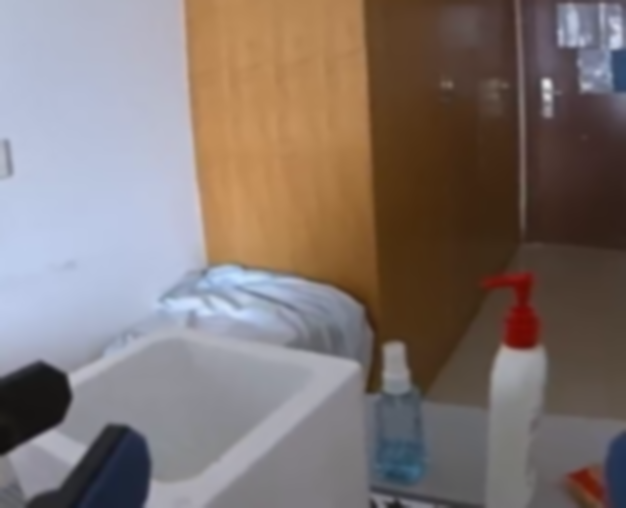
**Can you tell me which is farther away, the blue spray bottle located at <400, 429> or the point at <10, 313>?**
The point at <10, 313> is more distant.

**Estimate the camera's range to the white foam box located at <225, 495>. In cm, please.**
Close to 25.3 centimeters.

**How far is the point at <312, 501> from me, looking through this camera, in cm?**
That's 32.3 centimeters.

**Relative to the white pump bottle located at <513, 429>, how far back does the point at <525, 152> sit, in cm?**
Estimated 326.8 centimeters.

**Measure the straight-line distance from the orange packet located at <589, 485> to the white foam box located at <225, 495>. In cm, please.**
Best guess: 31.5 centimeters.

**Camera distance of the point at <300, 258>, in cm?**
168.8 centimeters from the camera.

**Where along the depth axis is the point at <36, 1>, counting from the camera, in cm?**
About 118.4 centimeters.

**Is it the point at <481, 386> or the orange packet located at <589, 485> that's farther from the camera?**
The point at <481, 386> sits farther back.

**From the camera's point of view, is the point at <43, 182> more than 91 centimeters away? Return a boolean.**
True

